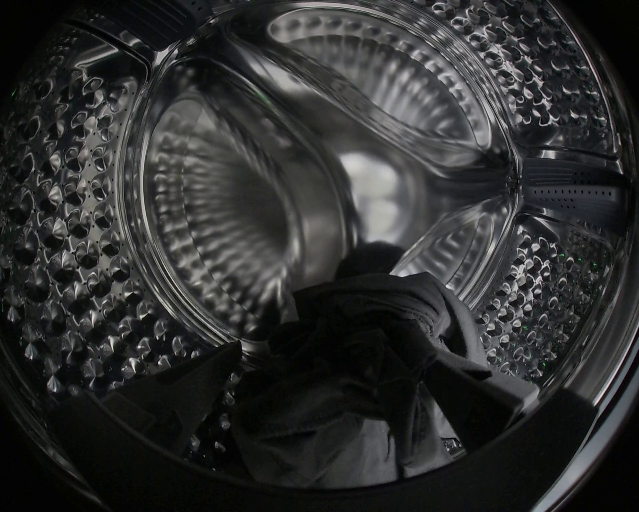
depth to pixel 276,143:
119 millimeters
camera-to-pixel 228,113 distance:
108 millimeters
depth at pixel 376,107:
106 millimeters
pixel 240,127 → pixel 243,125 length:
4 millimeters
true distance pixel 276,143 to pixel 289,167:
22 millimeters
